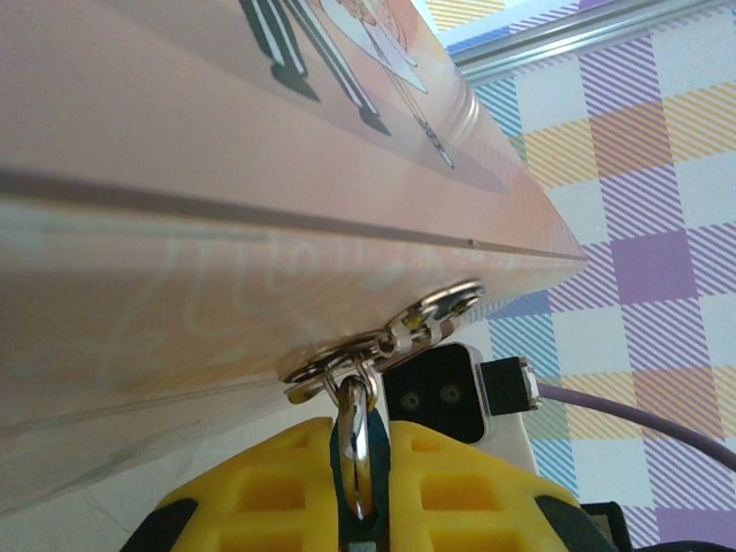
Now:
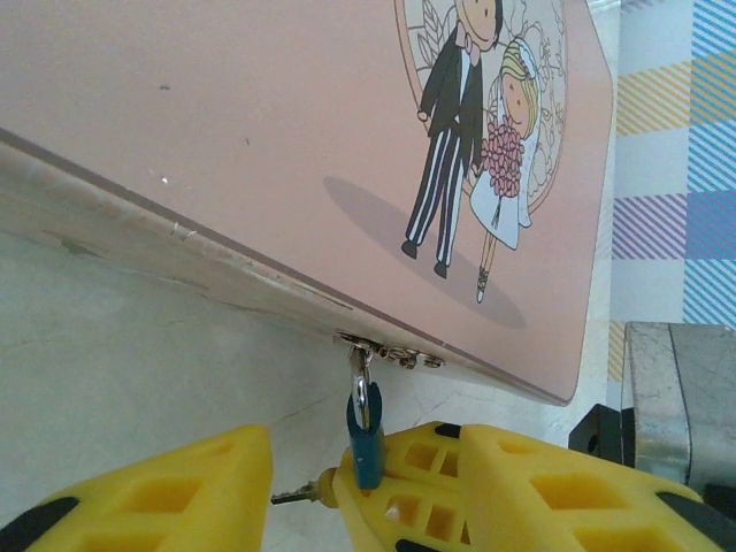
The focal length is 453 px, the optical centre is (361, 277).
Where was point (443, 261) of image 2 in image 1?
moved
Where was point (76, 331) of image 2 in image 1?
out of view
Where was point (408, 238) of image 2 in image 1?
moved
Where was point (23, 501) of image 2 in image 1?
out of view
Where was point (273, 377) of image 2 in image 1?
out of view
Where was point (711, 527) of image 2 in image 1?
on the gripper
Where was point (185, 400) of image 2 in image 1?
out of view
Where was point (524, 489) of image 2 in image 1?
on the gripper
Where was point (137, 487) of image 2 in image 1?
on the gripper
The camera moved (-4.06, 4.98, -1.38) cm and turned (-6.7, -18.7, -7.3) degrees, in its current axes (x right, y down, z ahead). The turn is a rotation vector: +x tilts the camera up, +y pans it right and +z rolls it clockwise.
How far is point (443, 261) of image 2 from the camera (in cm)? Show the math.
Same point in image 1: it moved, so can't triangulate
Depth by eye ≈ 11.7 cm
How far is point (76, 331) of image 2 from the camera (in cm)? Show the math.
Same point in image 1: out of view, so can't triangulate
Depth by eye ≈ 13.1 cm
